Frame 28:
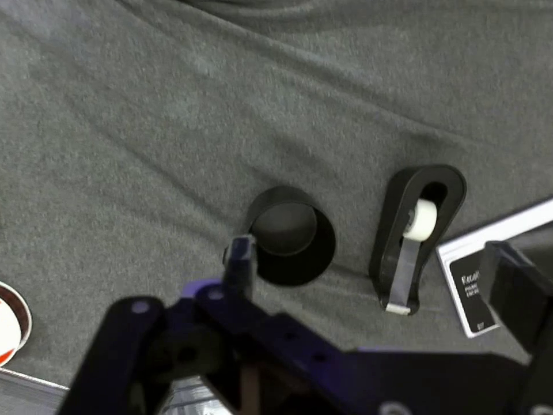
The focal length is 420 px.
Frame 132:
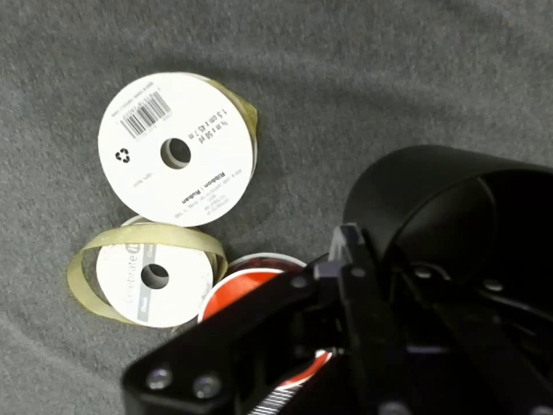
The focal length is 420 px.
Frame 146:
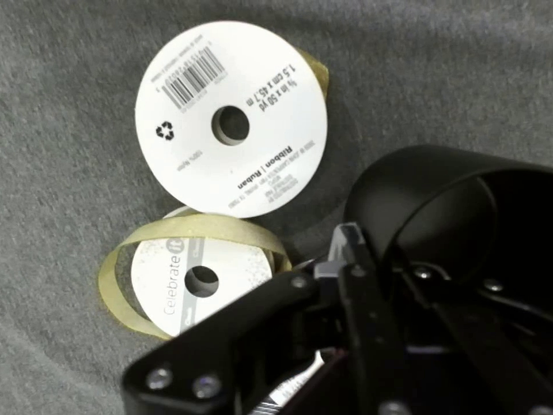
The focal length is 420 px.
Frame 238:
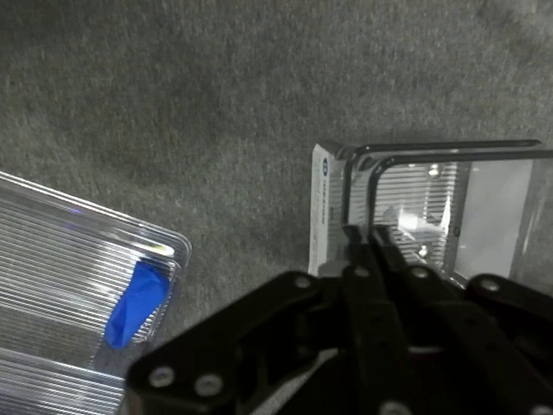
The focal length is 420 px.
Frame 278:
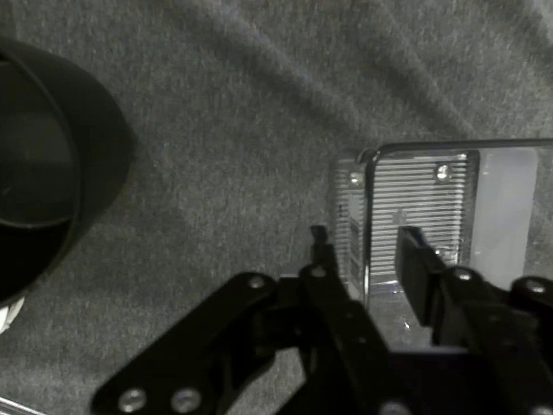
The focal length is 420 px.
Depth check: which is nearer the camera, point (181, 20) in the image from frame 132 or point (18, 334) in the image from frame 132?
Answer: point (181, 20) in the image from frame 132
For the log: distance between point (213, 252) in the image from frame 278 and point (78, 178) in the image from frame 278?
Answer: about 4.6 in
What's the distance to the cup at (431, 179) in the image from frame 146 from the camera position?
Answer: about 6.1 in
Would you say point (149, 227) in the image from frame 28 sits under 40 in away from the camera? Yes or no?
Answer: yes
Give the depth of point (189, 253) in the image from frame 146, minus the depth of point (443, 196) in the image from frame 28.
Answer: -6.8 in
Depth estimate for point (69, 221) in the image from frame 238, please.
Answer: about 10.2 in
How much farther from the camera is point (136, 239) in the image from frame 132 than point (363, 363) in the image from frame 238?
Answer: 7.9 in
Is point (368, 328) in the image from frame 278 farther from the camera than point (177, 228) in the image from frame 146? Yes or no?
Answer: no
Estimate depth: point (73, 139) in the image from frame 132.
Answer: about 11.9 in
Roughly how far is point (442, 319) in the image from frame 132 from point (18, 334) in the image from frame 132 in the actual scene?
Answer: about 14.3 in
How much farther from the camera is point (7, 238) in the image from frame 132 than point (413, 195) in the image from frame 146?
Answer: 6.8 in
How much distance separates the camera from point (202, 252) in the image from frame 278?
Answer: about 9.3 in
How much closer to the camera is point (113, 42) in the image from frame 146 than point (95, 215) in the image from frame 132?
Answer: 3.2 in
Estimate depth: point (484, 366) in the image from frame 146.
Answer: about 3.1 in
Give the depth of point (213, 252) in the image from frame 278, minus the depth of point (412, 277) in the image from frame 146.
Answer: 4.5 in
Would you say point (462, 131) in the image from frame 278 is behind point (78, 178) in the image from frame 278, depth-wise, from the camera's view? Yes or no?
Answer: yes
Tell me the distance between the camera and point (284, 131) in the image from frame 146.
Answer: about 8.7 in
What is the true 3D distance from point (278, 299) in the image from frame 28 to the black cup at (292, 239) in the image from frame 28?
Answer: about 3.3 in
